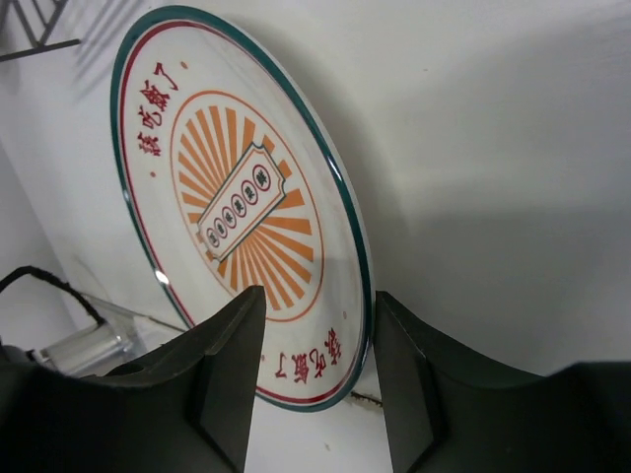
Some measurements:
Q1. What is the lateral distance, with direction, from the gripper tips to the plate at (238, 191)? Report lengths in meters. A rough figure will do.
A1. 0.03 meters to the left

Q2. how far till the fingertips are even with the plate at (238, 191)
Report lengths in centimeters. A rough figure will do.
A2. roughly 5 centimeters

